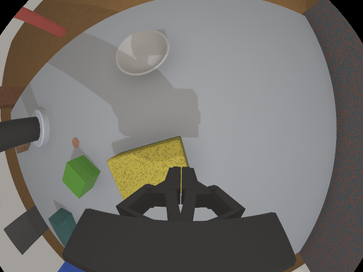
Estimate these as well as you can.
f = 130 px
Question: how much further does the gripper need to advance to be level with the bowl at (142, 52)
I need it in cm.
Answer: 11.0 cm

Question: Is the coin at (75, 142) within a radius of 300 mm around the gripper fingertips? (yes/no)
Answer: yes

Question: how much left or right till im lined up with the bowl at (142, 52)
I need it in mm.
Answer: left: 59 mm

